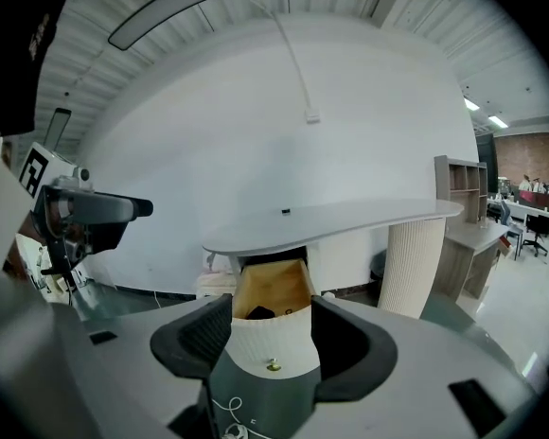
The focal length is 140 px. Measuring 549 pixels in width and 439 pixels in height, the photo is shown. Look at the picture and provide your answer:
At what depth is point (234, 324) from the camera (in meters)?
0.200

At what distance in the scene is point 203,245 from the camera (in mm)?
442

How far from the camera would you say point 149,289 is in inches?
48.43

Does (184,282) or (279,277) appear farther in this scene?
(184,282)

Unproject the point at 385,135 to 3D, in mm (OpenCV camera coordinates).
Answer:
(788, -592, 797)

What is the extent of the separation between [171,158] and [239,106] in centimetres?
65.5

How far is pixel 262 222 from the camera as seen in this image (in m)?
0.672

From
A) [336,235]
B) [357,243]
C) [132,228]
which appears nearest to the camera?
[336,235]

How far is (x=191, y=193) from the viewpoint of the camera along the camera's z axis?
3.184 ft

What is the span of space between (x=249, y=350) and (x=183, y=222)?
3.546ft

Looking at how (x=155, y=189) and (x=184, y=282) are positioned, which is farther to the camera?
(x=184, y=282)

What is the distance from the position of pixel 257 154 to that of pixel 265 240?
27.50 inches

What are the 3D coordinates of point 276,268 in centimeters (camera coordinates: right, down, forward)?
(1.0, 18.1, 51.4)

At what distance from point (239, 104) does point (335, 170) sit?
0.795 metres

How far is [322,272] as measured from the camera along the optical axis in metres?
0.998

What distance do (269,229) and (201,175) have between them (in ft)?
2.472

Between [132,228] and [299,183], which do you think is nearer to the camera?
[299,183]

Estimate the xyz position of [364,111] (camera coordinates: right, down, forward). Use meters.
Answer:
(0.636, -0.755, 0.778)

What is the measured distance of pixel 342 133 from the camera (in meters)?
0.824

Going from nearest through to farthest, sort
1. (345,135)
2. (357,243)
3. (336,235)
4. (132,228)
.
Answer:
(336,235) → (345,135) → (357,243) → (132,228)

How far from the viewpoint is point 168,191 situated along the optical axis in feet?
3.222

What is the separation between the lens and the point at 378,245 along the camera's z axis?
3.051 feet

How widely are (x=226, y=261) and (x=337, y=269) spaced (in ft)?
2.602
